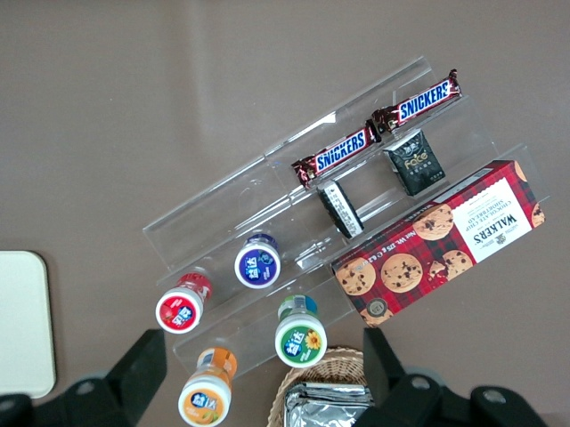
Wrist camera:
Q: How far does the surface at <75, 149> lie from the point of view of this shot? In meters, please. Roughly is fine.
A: The depth is 0.56 meters.
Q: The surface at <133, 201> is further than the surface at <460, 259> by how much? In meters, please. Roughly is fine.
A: Looks like 0.16 meters.
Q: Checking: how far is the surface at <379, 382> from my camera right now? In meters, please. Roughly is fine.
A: Approximately 0.12 meters.
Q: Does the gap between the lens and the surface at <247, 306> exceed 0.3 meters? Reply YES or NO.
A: YES
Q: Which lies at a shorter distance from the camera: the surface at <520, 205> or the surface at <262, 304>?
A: The surface at <520, 205> is closer.
